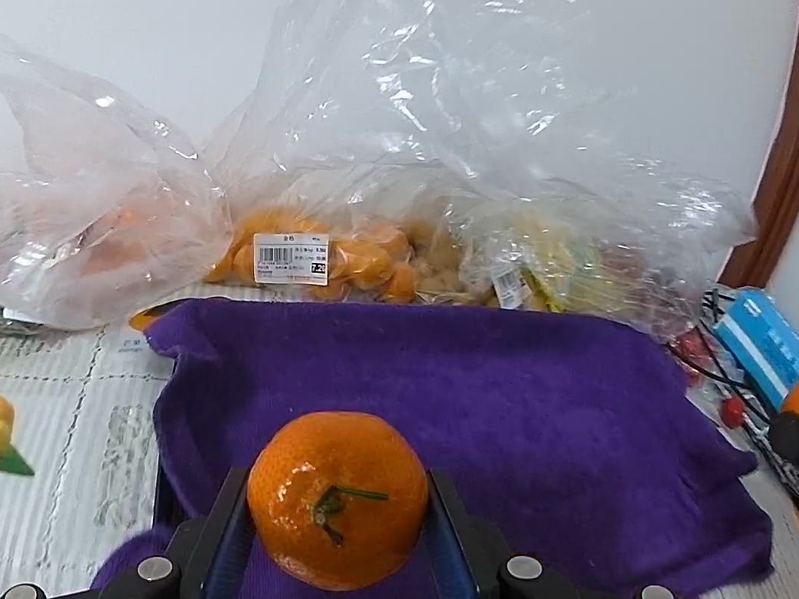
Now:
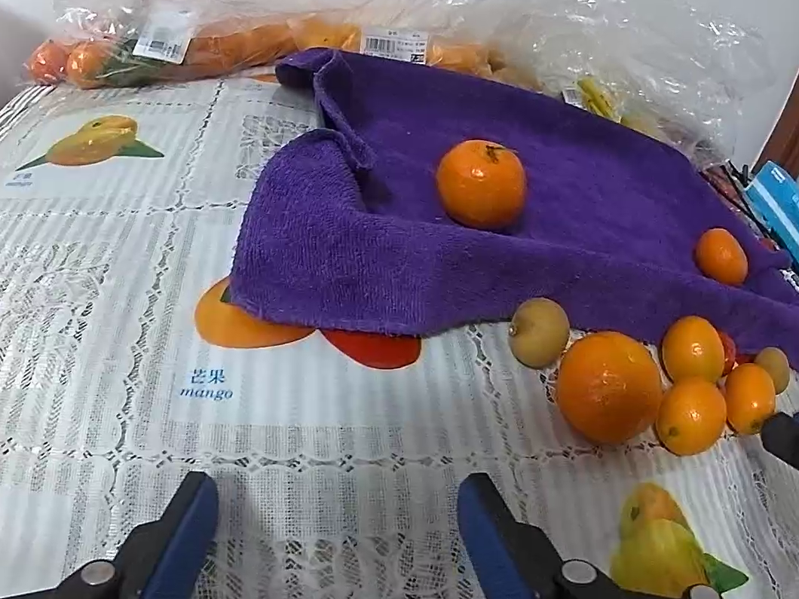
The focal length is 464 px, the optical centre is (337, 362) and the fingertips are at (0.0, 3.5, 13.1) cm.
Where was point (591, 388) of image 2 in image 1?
out of view
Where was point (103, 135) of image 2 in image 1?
out of view
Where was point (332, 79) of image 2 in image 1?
[180, 391]
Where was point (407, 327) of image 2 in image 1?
out of view
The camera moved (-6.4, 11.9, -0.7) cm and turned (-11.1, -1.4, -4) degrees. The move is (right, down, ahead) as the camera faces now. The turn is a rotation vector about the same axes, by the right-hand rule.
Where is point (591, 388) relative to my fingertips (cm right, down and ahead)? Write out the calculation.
In image 1: out of view, so can't triangulate
Depth ≈ 13.8 cm
Right of the camera ≈ 8.4 cm
Down from the camera ≈ 0.9 cm
Offset = (right, down, depth) - fingertips = (8.4, 0.9, 13.8) - (0.0, 3.5, 13.1) = (8.4, -2.6, 0.7) cm
Would closing now pinch that exact spot? no
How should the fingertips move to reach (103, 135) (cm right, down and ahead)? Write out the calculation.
In image 1: out of view, so can't triangulate
Depth ≈ 22.8 cm
Right of the camera ≈ -14.0 cm
Down from the camera ≈ -13.6 cm
Offset = (right, down, depth) - fingertips = (-14.0, -13.6, 22.8) - (0.0, 3.5, 13.1) = (-14.0, -17.1, 9.7) cm
Would closing now pinch that exact spot? no
